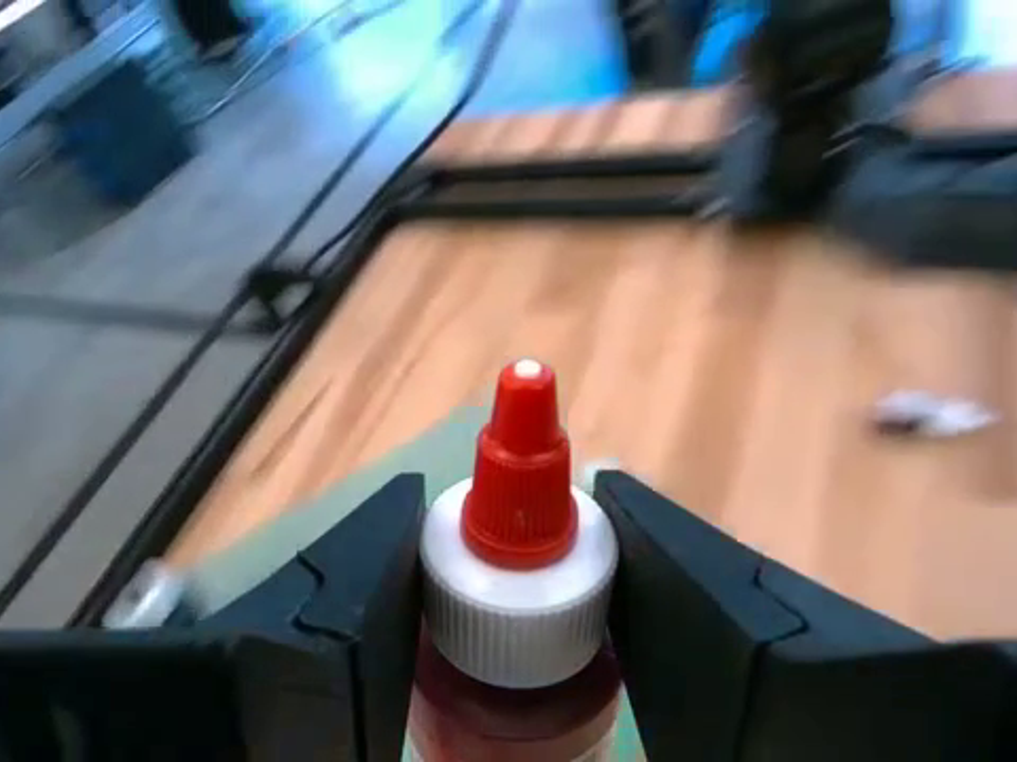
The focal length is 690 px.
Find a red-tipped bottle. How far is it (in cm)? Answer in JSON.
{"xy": [518, 509], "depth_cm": 8.4}
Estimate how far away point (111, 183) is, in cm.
297.0
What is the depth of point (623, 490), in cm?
9.6
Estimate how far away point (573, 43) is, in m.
2.73
